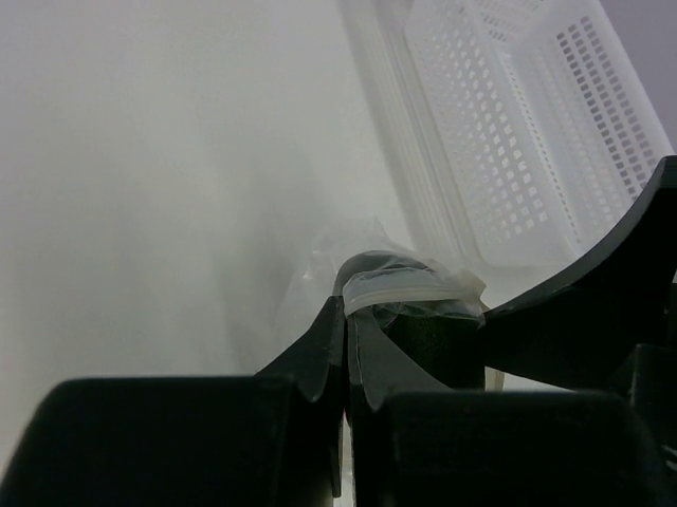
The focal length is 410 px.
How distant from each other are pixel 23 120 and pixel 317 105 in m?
0.20

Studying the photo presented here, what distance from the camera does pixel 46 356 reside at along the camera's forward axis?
0.662 ft

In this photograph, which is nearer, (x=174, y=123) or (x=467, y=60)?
(x=174, y=123)

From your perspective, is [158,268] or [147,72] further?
[147,72]

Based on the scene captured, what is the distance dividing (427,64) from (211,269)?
29.7cm

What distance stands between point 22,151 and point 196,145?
9.6 centimetres

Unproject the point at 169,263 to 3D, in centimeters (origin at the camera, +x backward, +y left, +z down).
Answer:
(-24.6, 10.4, 0.6)

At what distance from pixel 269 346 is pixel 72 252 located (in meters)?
0.12

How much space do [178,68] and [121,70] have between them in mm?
38

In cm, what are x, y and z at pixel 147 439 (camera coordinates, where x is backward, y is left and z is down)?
(-3.1, 1.5, 1.4)

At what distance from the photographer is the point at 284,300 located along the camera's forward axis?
0.27 meters

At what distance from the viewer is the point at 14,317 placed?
0.659 ft

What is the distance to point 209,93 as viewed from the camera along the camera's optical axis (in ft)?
0.98

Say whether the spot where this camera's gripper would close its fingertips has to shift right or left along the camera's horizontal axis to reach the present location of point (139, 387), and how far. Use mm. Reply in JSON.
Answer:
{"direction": "left", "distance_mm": 18}

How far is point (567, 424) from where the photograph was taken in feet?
0.10

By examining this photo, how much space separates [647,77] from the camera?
591mm

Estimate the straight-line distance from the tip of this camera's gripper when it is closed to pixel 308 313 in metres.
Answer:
0.14

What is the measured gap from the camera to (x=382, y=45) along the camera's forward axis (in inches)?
16.51

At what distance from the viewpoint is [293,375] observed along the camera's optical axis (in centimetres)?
8.0

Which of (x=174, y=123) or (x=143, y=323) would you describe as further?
(x=174, y=123)

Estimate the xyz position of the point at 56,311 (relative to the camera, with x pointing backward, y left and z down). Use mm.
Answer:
(-210, 148, 29)

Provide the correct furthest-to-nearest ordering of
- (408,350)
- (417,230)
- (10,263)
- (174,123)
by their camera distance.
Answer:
(417,230) > (174,123) > (10,263) > (408,350)

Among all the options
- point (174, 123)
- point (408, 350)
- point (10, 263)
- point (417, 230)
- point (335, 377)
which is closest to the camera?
point (335, 377)

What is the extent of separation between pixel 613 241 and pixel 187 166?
242 millimetres

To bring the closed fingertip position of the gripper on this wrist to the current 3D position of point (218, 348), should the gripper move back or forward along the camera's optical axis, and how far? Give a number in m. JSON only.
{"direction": "forward", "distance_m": 0.095}

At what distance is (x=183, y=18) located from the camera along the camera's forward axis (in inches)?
12.15

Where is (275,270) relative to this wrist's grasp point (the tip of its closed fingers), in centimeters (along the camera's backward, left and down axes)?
(-12.9, 4.7, -0.8)
